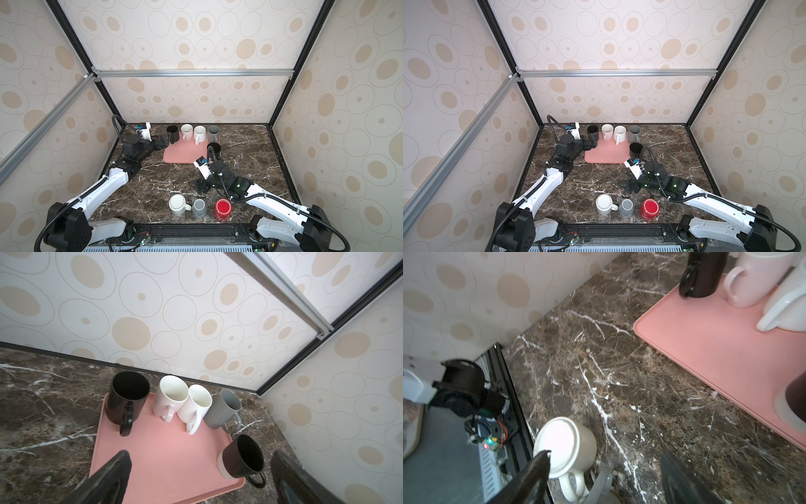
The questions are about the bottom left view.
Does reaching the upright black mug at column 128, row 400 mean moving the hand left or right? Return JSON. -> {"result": "left"}
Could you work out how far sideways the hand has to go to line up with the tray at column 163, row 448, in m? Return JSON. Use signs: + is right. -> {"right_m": -0.088}
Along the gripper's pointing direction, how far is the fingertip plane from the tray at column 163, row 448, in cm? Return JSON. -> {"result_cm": 18.2}
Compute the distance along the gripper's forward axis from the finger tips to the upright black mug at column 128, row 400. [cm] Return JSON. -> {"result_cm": 17.5}
